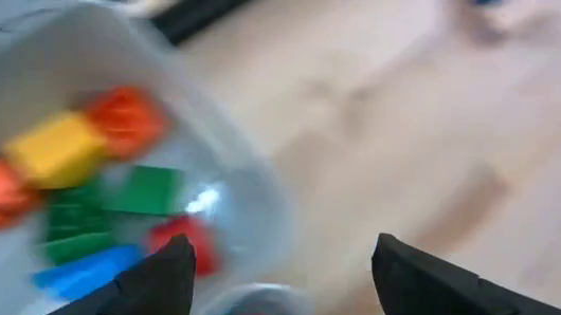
* **the small yellow block camera distance:** 17.9 centimeters.
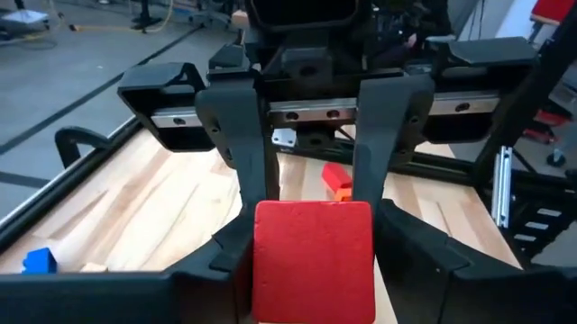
* **the blue block seen at (39, 262) camera distance:** 32.1 centimeters.
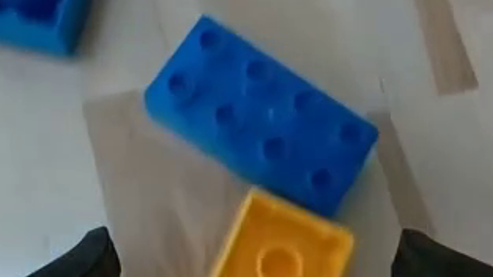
* **the wider blue brick seen at (241, 107) camera distance:** 14.7 centimeters.
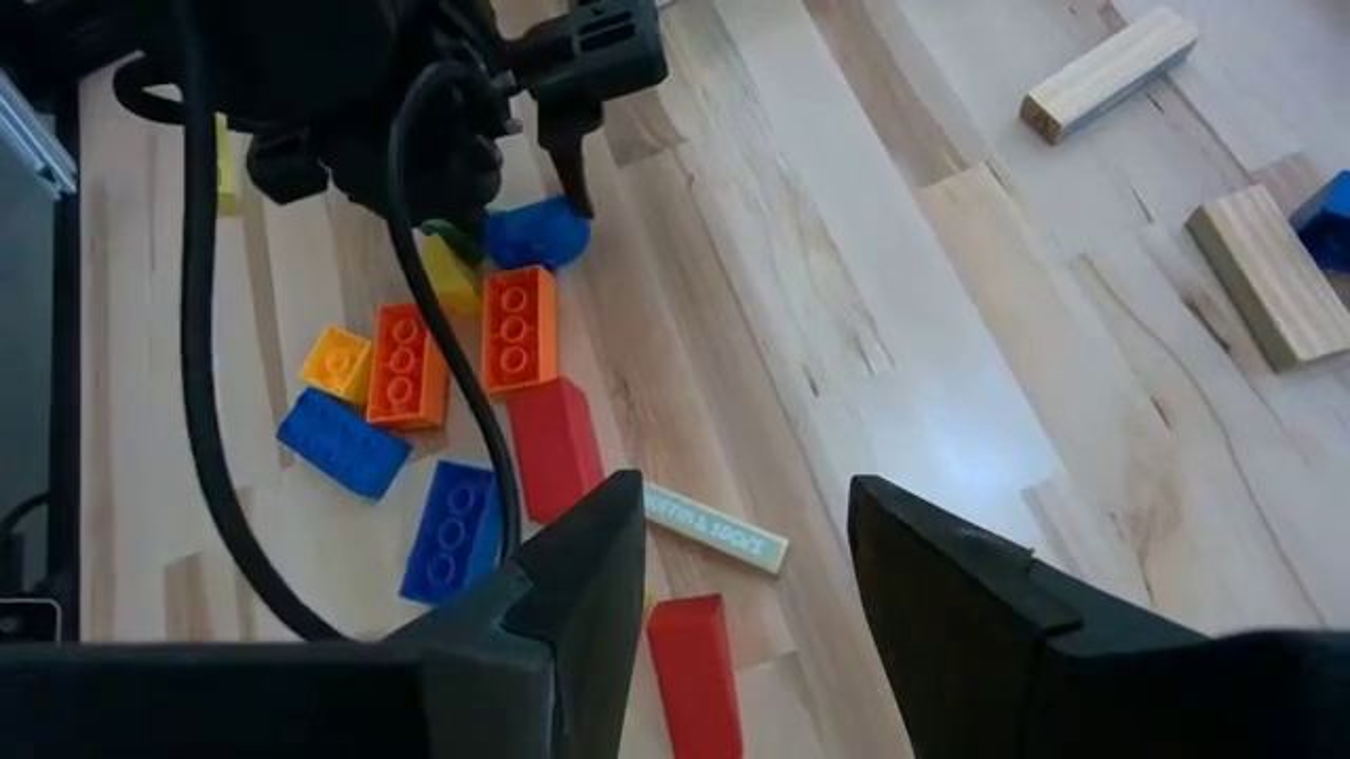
* **the yellow block seen at (334, 370) camera distance:** 35.3 centimeters.
